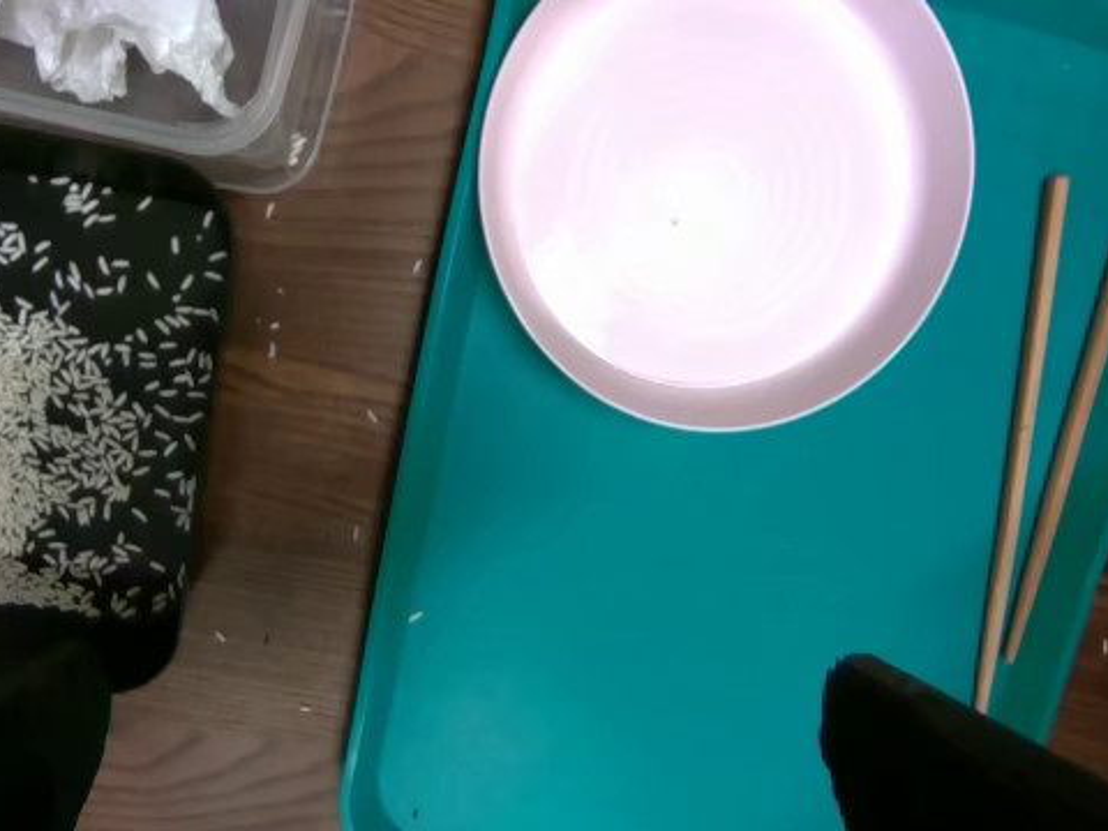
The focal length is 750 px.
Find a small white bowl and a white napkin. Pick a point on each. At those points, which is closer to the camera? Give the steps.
Small white bowl: at (730, 137), depth ≈ 28.8 cm
White napkin: at (84, 54), depth ≈ 24.3 cm
Comparison: 24.3 < 28.8
Answer: white napkin
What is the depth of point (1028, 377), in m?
0.31
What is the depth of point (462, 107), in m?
0.28
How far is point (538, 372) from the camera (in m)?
0.30
